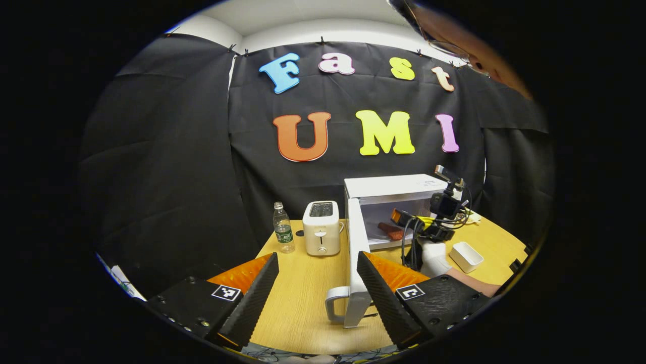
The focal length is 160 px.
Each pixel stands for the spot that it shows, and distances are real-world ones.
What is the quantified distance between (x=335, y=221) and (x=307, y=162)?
1.445 ft

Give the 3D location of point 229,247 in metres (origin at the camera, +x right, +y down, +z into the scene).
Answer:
(-0.506, 0.398, 0.718)

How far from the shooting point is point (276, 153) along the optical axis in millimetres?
804

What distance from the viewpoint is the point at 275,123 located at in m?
0.778

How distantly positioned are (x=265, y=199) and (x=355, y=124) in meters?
0.687

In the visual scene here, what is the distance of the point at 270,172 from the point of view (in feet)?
2.669

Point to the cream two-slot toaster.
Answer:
[322,227]

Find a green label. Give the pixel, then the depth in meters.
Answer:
(283, 227), 0.508 meters

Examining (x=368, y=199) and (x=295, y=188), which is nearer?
(x=368, y=199)

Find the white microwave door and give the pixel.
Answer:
(356,263)

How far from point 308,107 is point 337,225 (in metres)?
0.692

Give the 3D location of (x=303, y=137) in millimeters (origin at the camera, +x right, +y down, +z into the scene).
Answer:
(-96, -277, 804)

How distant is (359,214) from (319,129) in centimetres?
62.2

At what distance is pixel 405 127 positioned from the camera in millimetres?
811

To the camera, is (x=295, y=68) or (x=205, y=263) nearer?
(x=205, y=263)

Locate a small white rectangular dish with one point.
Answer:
(467, 255)

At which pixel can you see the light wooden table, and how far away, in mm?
(303,303), 302 mm

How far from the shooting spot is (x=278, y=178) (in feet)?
2.701

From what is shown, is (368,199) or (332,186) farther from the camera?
(332,186)

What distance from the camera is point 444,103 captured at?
2.307 ft

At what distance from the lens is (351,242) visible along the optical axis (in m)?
0.236

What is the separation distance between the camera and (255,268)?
0.106 metres
